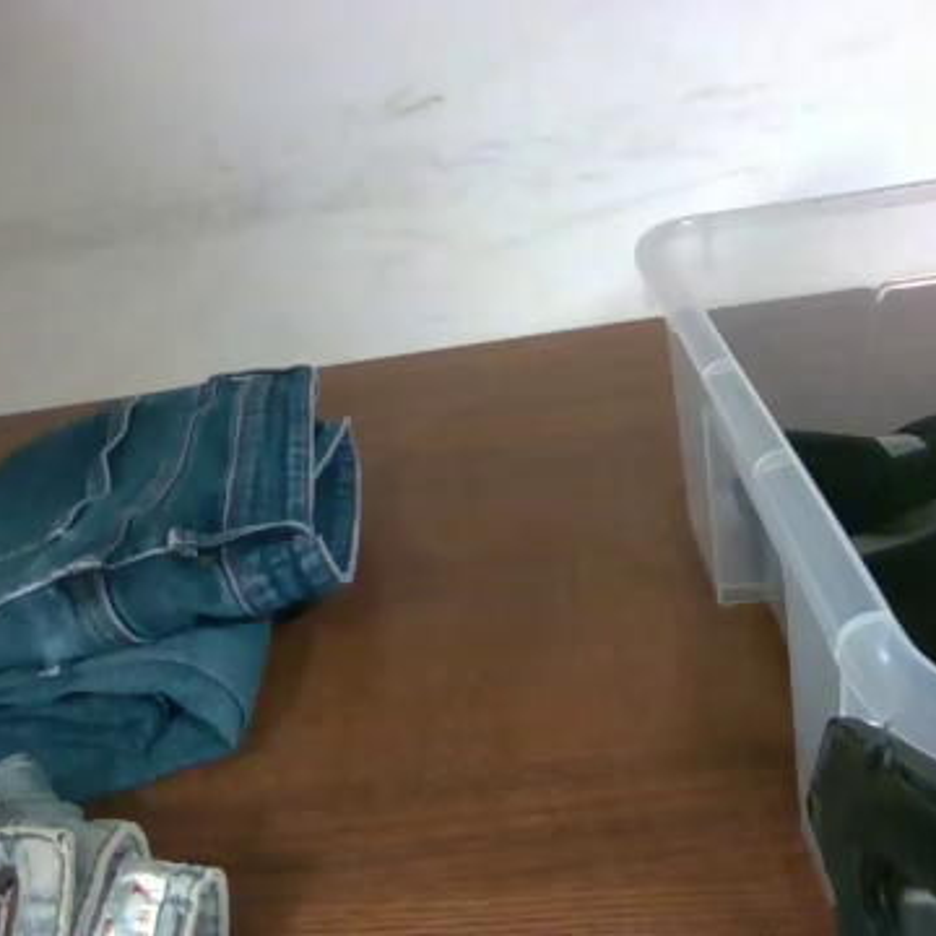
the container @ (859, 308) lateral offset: 7.4in to the right
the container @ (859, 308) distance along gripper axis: 10.8in
